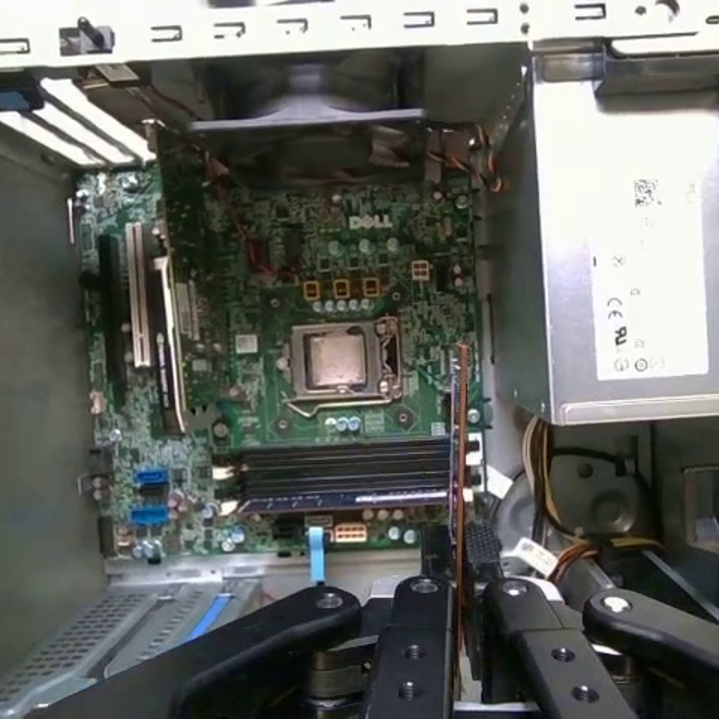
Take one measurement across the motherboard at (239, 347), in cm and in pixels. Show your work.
True span ≈ 24.2 cm
Endpoints: (89, 351), (476, 342)
Span in pixels = √((476 - 89)² + (351 - 342)²) = 387 px
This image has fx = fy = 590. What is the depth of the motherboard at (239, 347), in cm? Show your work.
Distance = focal length × true span / span in pixels = 590 × 24.2 / 387 = 36.9 cm
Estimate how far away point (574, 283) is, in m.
0.224
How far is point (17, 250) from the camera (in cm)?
31.3
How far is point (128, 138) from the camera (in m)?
0.322
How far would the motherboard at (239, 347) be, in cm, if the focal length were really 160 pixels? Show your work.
Distance = focal length × true span / span in pixels = 160 × 24.2 / 387 = 10.0 cm
